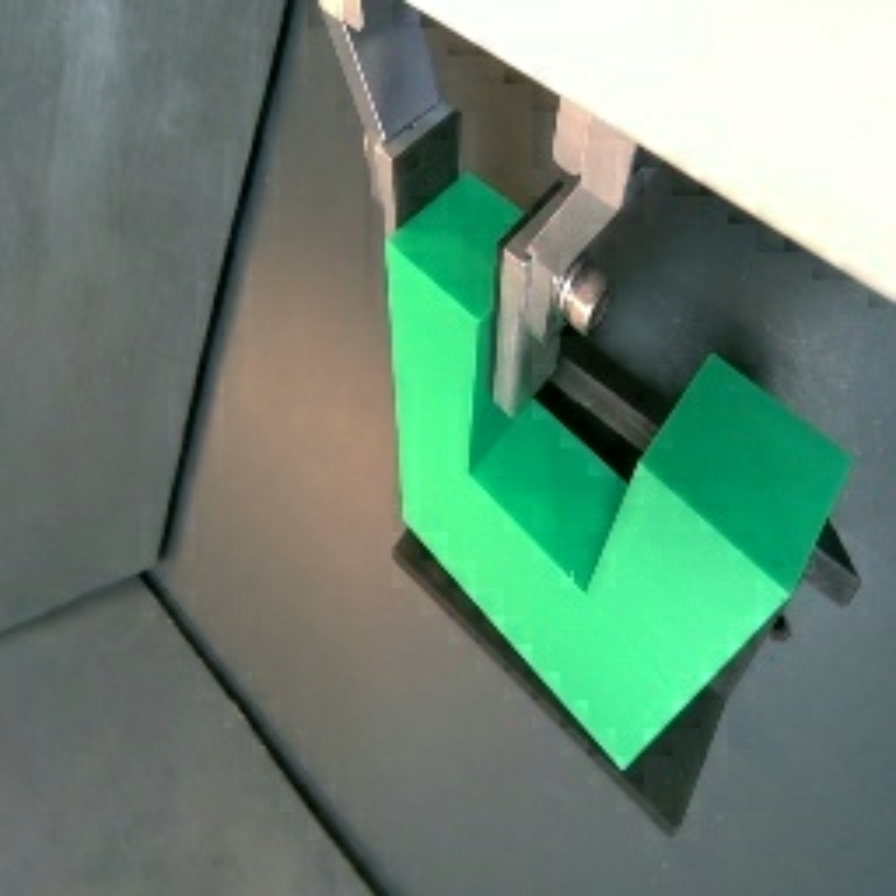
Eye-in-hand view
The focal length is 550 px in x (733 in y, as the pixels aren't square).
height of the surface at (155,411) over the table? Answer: Its height is 2 cm.
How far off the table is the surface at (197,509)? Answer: Its height is 0 cm.
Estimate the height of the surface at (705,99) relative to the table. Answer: Its height is 14 cm.
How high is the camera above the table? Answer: It's 21 cm up.
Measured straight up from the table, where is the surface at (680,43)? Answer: It's 14 cm up.
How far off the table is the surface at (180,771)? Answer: Its height is 3 cm.
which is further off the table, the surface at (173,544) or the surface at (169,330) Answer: The surface at (169,330) is higher.
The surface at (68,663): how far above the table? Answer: It's 4 cm up.
